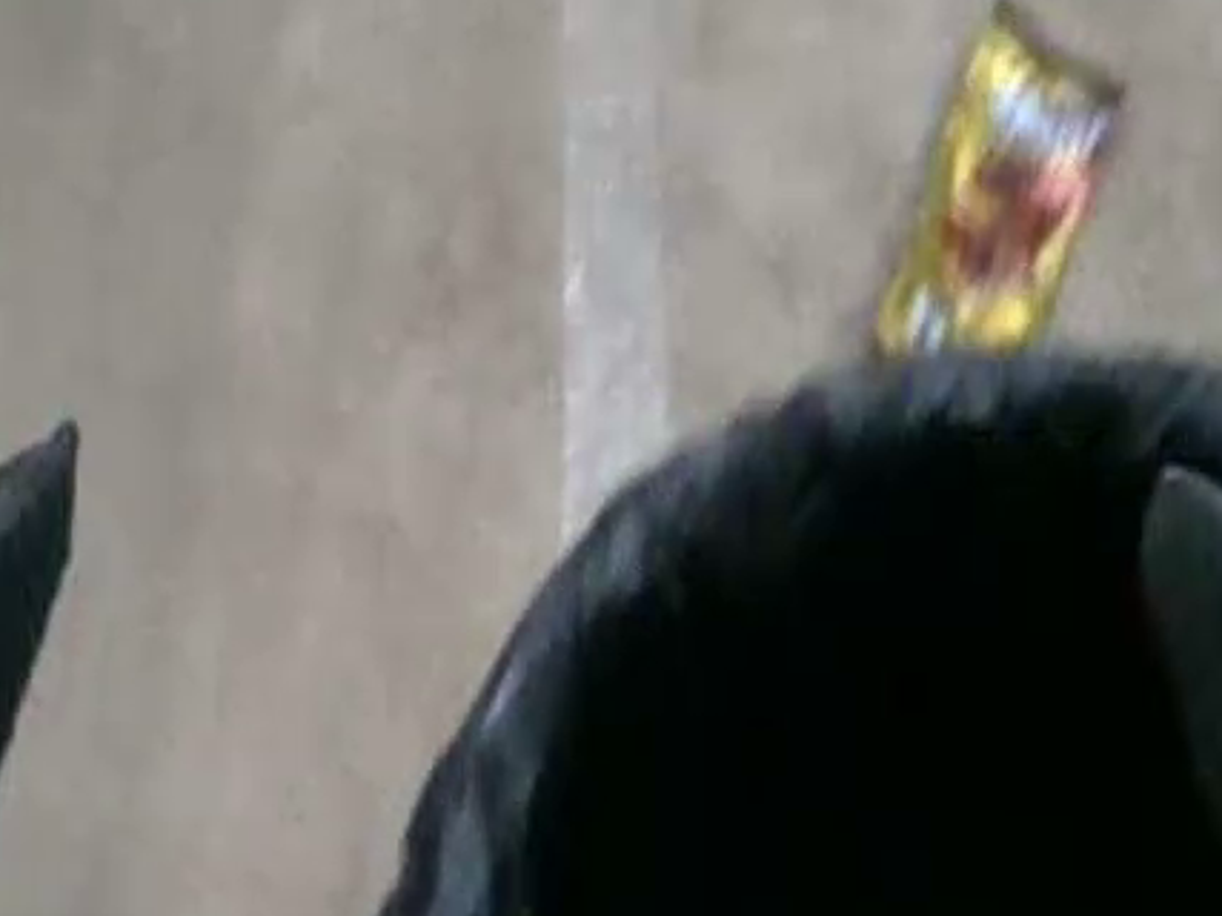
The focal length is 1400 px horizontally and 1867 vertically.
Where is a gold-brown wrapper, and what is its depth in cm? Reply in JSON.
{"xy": [1003, 181], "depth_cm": 67.2}
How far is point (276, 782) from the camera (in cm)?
51.9
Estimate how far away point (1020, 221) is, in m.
0.664
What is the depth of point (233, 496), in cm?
57.4
